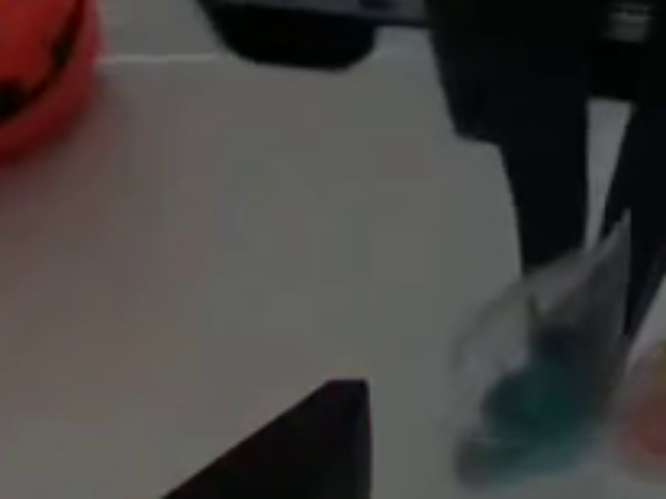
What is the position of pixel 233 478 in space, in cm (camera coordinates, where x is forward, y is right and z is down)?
(8.2, -0.7, 1.8)

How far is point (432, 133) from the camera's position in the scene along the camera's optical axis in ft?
1.521

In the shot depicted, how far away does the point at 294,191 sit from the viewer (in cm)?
44.4

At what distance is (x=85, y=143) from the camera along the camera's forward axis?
0.489 metres

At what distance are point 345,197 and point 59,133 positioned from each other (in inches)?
5.74

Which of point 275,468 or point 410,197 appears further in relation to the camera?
point 410,197

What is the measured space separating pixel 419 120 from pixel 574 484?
206 mm

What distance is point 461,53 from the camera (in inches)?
7.32

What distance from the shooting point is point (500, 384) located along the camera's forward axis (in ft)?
0.557

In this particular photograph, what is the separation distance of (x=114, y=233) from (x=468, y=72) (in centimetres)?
27.7

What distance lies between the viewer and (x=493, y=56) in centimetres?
18.4

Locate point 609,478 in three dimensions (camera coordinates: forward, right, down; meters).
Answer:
(0.317, 0.087, 0.071)

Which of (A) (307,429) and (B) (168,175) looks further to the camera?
(B) (168,175)

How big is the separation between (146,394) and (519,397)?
0.225 meters

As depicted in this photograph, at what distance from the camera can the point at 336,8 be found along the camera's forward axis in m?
0.211

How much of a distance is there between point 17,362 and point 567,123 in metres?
0.268

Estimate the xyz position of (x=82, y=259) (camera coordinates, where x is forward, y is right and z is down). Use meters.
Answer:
(0.429, -0.097, 0.004)

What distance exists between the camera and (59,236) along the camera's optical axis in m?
0.442

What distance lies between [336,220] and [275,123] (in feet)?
0.249

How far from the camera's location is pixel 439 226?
41.6 cm
